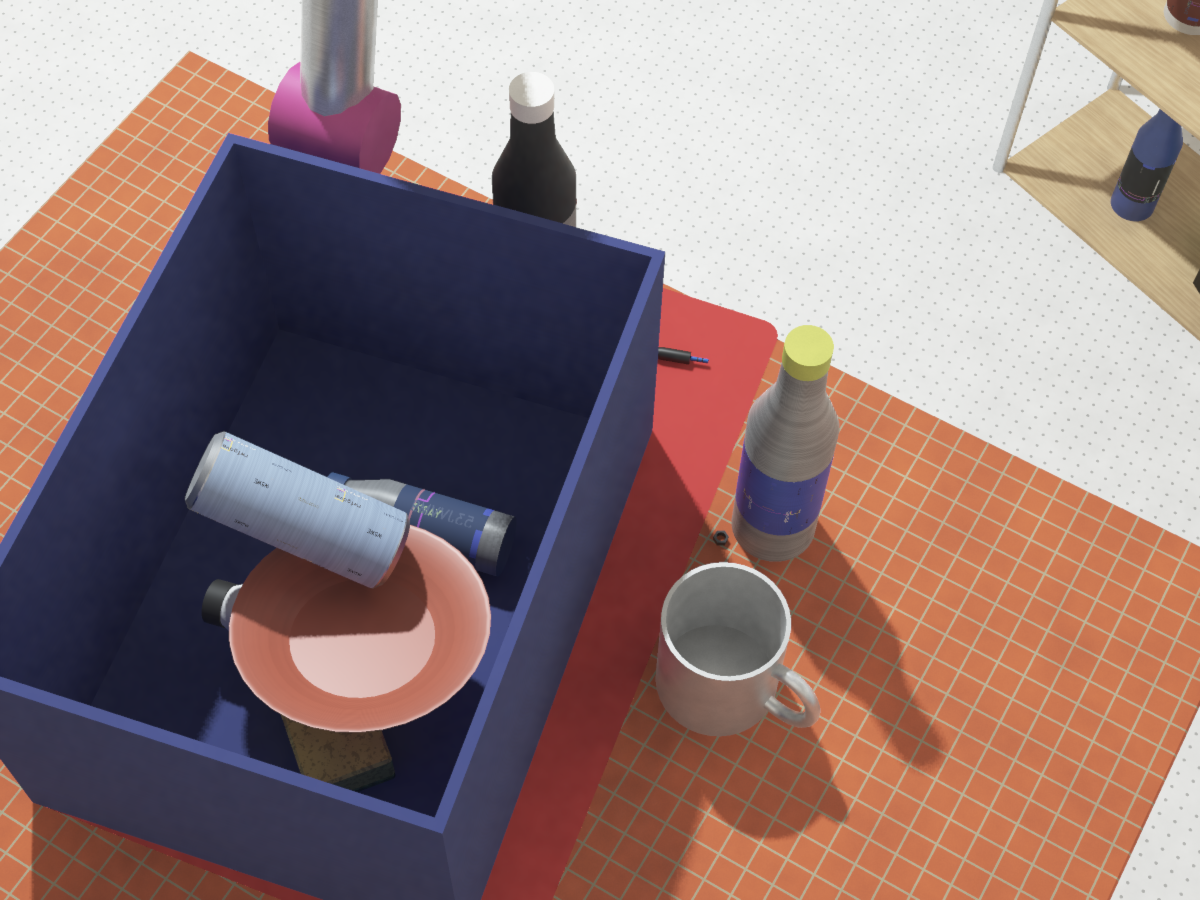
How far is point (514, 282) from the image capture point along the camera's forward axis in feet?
4.06

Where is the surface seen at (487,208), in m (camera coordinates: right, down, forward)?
(-0.072, -0.154, 1.181)

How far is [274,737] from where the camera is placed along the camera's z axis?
4.029ft

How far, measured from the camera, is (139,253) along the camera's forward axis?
1430mm

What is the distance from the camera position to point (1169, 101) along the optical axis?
223.8 cm

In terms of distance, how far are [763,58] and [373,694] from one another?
5.657 feet

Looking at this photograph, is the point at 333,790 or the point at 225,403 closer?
the point at 333,790

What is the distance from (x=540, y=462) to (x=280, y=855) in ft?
1.17

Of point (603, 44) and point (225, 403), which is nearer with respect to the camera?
point (225, 403)

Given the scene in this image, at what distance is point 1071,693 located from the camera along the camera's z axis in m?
1.25

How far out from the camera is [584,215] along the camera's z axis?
2.52 metres

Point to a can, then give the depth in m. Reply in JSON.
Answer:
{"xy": [298, 510], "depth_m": 1.140}

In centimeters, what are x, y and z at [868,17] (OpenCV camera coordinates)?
(39.4, -63.5, 271.0)

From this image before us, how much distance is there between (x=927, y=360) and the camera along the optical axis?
2.41m

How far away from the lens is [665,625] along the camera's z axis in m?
1.17

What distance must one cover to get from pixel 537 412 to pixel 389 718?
318mm

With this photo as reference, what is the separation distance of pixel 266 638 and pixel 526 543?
0.718 feet

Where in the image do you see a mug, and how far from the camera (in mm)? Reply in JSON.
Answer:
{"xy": [727, 641], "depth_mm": 1267}

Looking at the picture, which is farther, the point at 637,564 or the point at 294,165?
the point at 637,564
